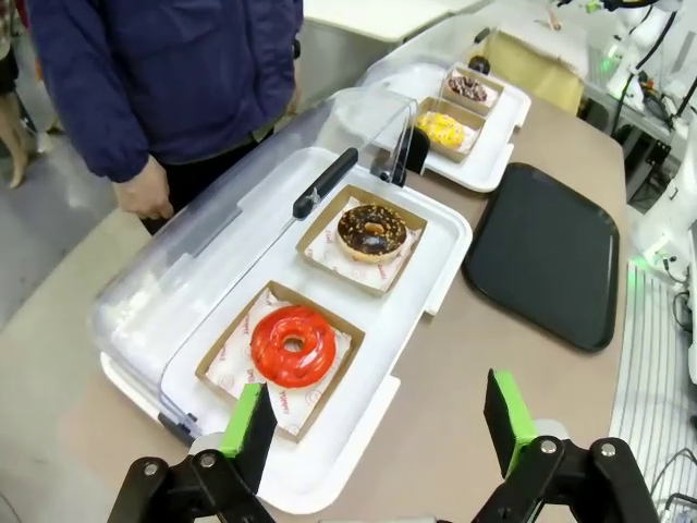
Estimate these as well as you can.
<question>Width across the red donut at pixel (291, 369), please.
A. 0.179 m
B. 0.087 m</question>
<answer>B.</answer>
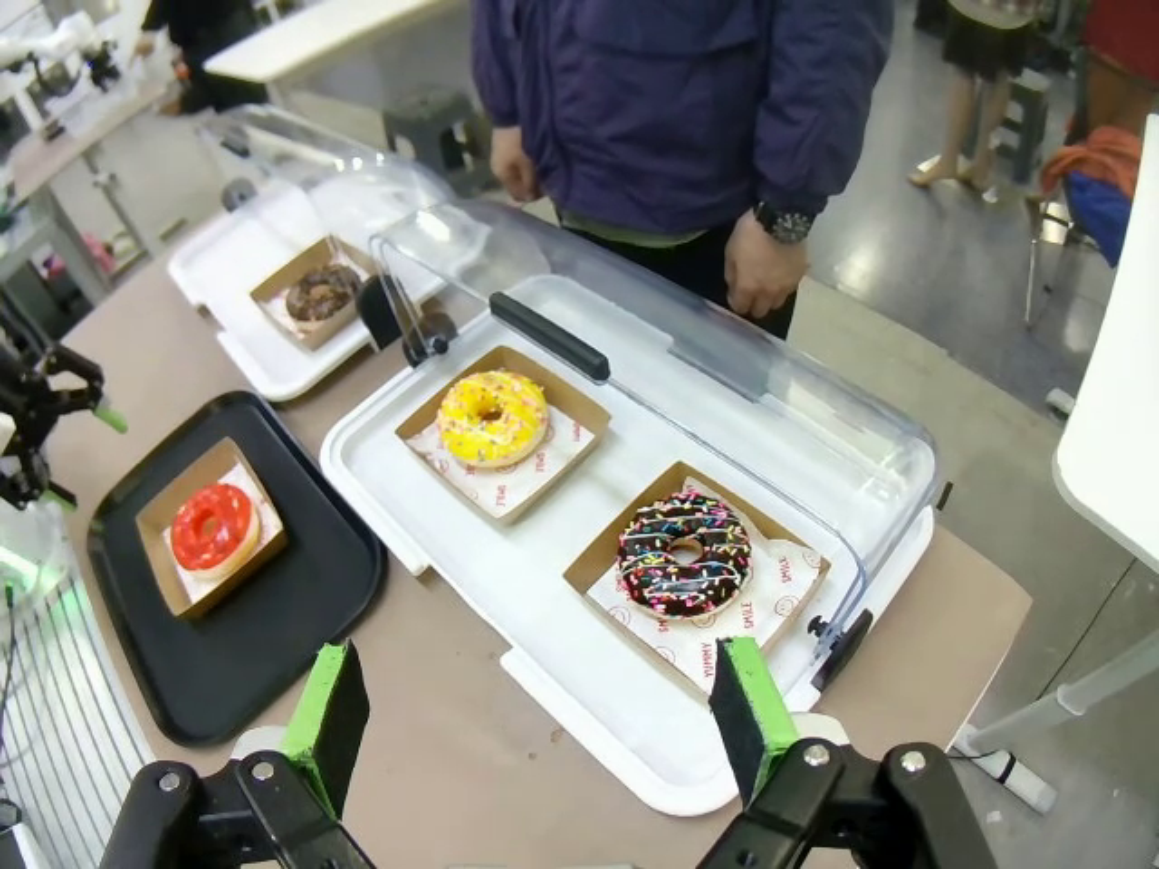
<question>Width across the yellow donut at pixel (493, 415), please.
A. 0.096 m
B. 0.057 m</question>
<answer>A.</answer>
